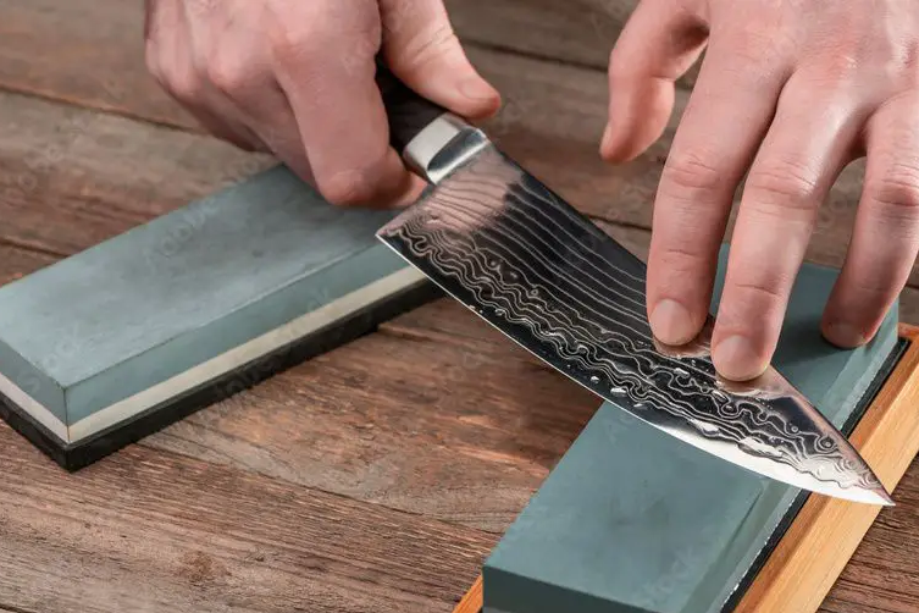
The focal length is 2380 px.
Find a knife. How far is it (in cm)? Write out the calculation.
Pixel: (593, 307)
Opposite edges: (377, 79), (890, 504)
Apparent span = √((890 − 377)² + (504 − 79)²) = 666 px
Physical span ≈ 20.4 cm
Depth = focal length × physical span ÷ apparent span = 2380 × 20.4 ÷ 666 = 72.9 cm
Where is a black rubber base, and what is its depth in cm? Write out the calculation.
Pixel: (188, 398)
Opposite edges: (20, 431), (437, 296)
Apparent span = √((437 − 20)² + (431 − 296)²) = 438 px
Physical span ≈ 14.2 cm
Depth = focal length × physical span ÷ apparent span = 2380 × 14.2 ÷ 438 = 77.2 cm
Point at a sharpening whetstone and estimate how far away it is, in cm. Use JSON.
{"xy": [178, 314], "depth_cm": 76.8}
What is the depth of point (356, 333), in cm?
80.3
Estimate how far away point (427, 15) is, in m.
0.793
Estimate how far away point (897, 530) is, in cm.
73.0
